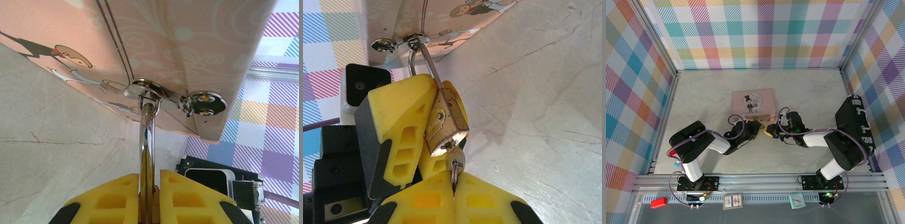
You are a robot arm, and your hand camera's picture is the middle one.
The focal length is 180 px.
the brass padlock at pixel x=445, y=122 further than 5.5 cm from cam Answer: yes
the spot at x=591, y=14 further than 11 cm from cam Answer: no
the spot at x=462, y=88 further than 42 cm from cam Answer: no
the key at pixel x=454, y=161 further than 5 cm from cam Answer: yes
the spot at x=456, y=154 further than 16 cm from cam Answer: no
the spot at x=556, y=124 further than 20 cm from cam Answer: no
